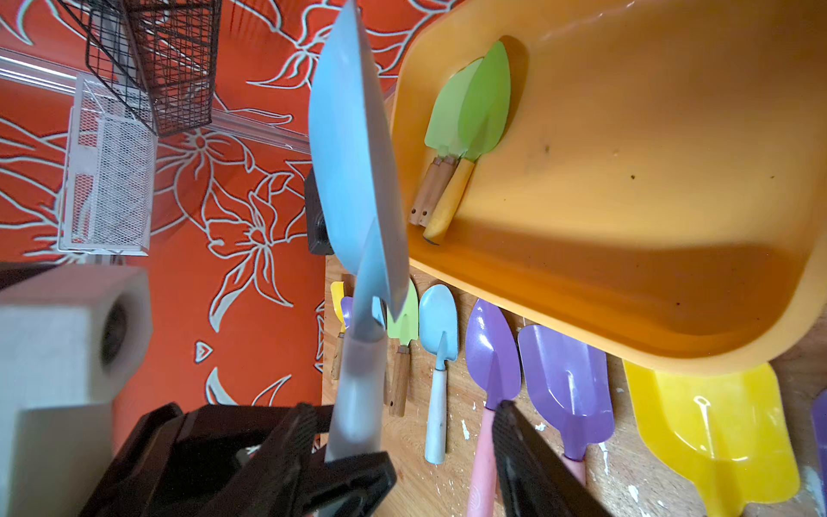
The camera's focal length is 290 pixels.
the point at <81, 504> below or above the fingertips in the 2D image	below
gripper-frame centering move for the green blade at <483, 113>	right: 86 mm, up: 72 mm
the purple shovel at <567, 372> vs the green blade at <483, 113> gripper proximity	the purple shovel
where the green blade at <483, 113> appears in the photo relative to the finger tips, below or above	above
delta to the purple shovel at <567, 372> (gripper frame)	right: 136 mm, down: 106 mm, forward: 115 mm
